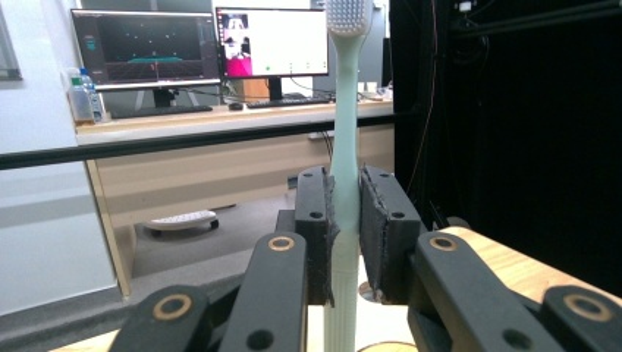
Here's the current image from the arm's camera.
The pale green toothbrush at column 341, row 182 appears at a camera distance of 10 cm.
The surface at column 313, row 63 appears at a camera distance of 168 cm.
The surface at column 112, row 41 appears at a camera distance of 140 cm.
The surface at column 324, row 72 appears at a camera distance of 172 cm.
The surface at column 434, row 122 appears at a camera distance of 130 cm.
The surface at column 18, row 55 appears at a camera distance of 97 cm.
